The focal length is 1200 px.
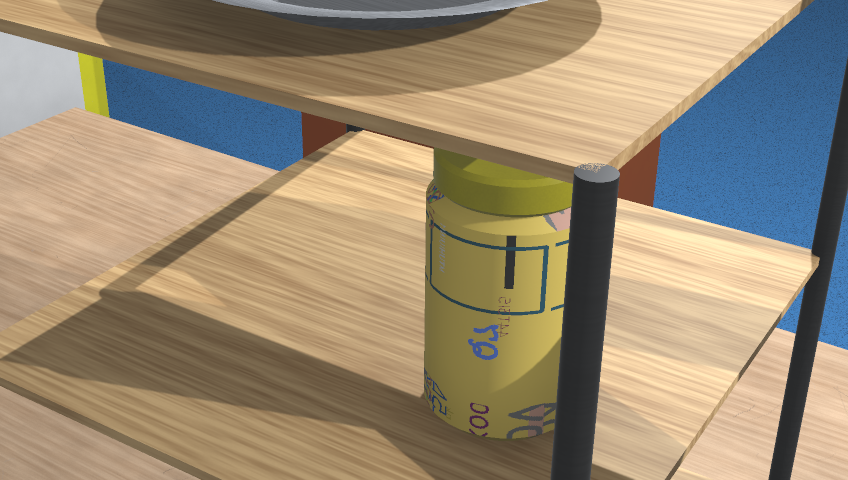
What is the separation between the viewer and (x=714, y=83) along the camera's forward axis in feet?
1.254

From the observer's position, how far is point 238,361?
531 millimetres

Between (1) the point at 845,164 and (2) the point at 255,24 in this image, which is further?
(1) the point at 845,164

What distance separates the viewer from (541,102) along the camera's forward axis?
35.7cm

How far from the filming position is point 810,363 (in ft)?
2.133

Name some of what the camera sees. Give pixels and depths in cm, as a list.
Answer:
- jar (494,296): 44.5 cm

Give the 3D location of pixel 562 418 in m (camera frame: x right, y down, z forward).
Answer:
(0.040, 0.052, 0.347)

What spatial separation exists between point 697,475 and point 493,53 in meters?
0.413

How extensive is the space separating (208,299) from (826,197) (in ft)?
1.023

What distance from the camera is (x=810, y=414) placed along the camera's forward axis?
2.583ft

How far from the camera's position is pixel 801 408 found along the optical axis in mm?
665

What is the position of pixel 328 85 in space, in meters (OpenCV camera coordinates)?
(-0.029, -0.047, 0.367)

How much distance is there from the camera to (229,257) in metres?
0.613

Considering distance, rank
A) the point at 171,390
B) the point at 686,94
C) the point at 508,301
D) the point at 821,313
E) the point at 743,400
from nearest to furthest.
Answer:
the point at 686,94 < the point at 508,301 < the point at 171,390 < the point at 821,313 < the point at 743,400

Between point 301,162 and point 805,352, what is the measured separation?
306 millimetres

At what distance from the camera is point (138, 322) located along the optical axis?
55.8 cm

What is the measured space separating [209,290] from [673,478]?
1.026ft

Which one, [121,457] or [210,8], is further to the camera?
[121,457]
